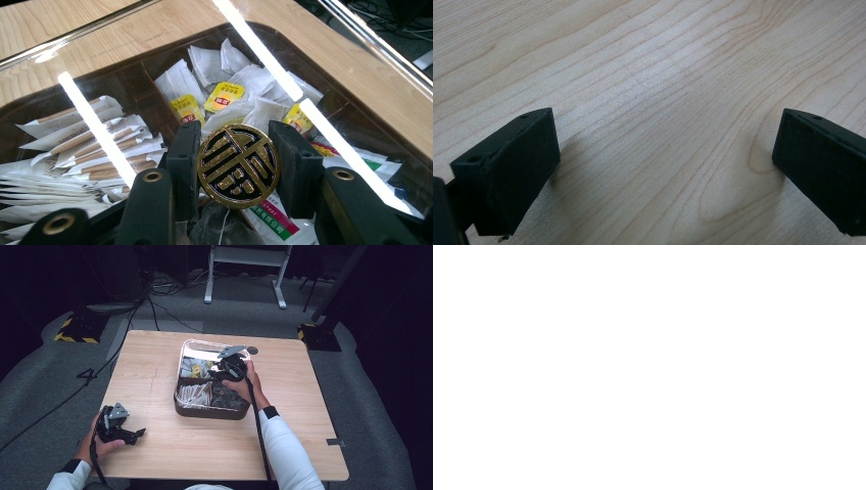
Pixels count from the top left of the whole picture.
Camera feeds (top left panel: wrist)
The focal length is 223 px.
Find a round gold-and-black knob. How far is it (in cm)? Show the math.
Location: (237, 166)
Opposite edges: (199, 177), (276, 154)
Size in the image = sqrt((276 - 199)^2 + (177 - 154)^2) = 80 px
Actual size: about 3.0 cm
Distance from the camera = focal length * actual size / size in the image = 223 * 3.0 / 80 = 8.4 cm
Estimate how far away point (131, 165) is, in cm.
15.2
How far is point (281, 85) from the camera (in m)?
0.193
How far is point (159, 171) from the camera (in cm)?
6.8
